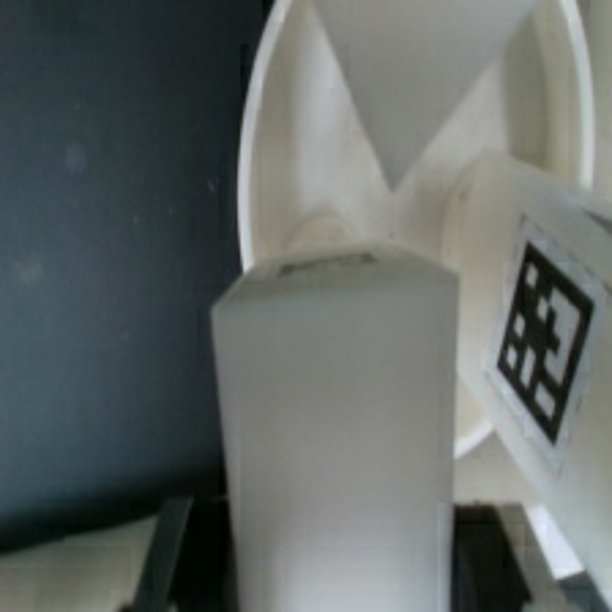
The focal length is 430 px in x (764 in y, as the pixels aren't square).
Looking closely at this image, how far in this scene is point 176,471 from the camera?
0.17 meters

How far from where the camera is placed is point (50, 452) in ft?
0.56

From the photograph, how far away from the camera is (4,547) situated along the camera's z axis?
7.02 inches

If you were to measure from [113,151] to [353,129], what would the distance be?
0.08m

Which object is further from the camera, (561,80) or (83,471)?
(83,471)

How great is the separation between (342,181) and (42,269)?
0.352 ft

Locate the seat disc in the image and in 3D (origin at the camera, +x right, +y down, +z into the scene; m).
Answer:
(342, 165), at (0.011, -0.025, 0.143)

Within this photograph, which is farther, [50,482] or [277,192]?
[50,482]

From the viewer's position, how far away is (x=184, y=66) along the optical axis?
0.14 metres

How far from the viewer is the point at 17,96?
0.14m

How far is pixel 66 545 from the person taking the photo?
0.18 m

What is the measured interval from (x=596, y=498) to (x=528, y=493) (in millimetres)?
73

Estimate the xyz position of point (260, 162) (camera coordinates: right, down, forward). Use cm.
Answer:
(-1.5, -2.4, 13.5)

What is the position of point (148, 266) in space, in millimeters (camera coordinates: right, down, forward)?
(-58, -7, 155)

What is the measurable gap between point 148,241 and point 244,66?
4.9cm

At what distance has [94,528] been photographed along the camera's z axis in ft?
0.58

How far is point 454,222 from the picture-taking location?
144 millimetres
